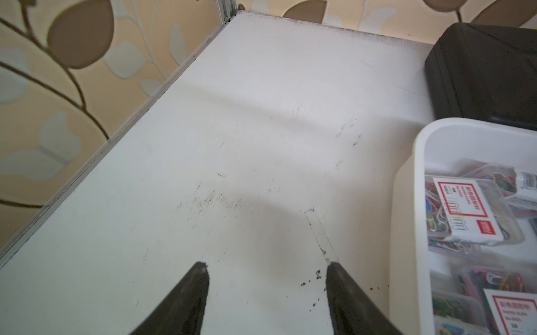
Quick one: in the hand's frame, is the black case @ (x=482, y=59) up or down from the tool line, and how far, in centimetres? 9.5cm up
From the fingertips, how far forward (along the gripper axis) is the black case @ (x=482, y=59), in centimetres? 19.9cm
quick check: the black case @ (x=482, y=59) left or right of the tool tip right
